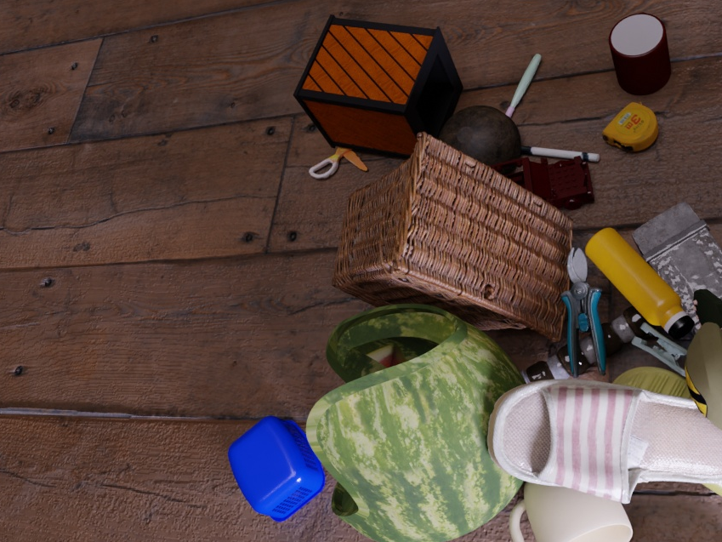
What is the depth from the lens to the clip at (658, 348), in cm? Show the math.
Edge pixels: (631, 340), (685, 374)
True size parallel to the image plane ≈ 6.7 cm
Size in pixels = √((685 − 631)² + (374 − 340)²) = 64 px
Focal length ≈ 780 px
Distance from the camera = focal length × true size / size in pixels = 780 × 6.7 / 64 = 81.7 cm
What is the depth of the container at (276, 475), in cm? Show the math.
Edge pixels: (246, 431), (304, 505)
True size parallel to the image plane ≈ 11.8 cm
Size in pixels = √((304 − 246)² + (505 − 431)²) = 94 px
Distance from the camera = focal length × true size / size in pixels = 780 × 11.8 / 94 = 97.9 cm
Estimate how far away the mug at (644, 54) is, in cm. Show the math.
Edge pixels: (640, 13), (640, 95)
True size parallel to the image plane ≈ 11.1 cm
Size in pixels = 95 − 13 = 82 px
Distance from the camera = focal length × true size / size in pixels = 780 × 11.1 / 82 = 105.6 cm
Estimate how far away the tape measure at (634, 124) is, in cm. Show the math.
Edge pixels: (648, 107), (610, 145)
True size parallel to the image plane ≈ 7.1 cm
Size in pixels = √((648 − 610)² + (145 − 107)²) = 54 px
Distance from the camera = focal length × true size / size in pixels = 780 × 7.1 / 54 = 102.6 cm
